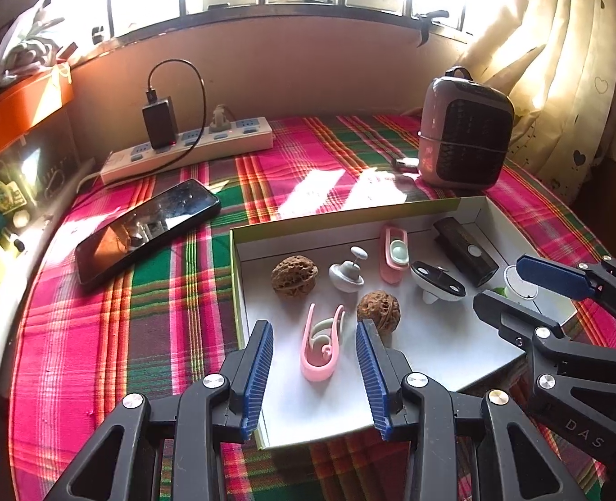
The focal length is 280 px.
The camera depth at the point at x=321, y=465 is 11.6 cm.
The point at x=146, y=268 appears at a camera distance of 21.0 cm.
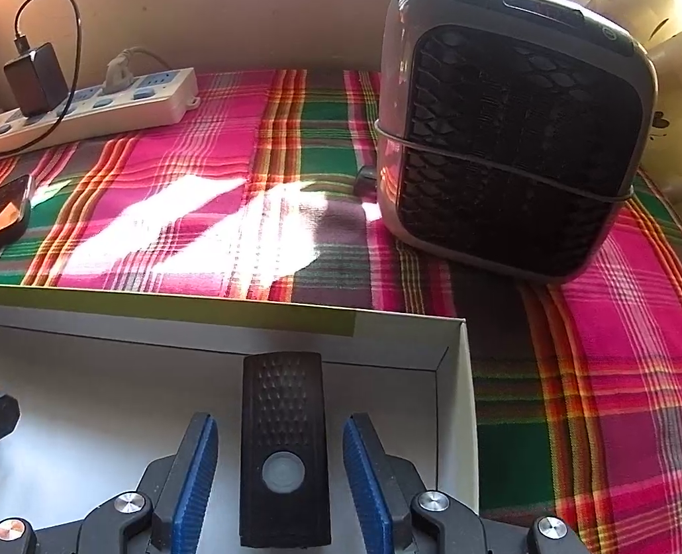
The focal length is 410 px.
The camera depth at the point at x=418, y=352 is 14.7 cm.
The point at x=112, y=316 appears at a camera distance of 14.3 cm.
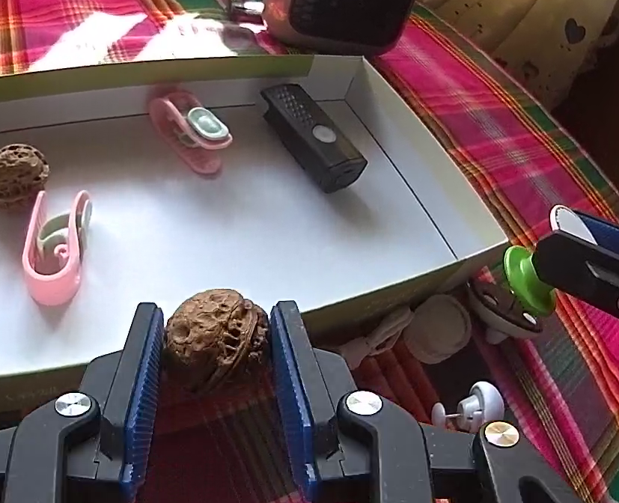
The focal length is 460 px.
The camera depth at the point at x=360, y=322 is 18.9 cm.
The point at x=60, y=208 appears at a camera distance of 17.7 cm.
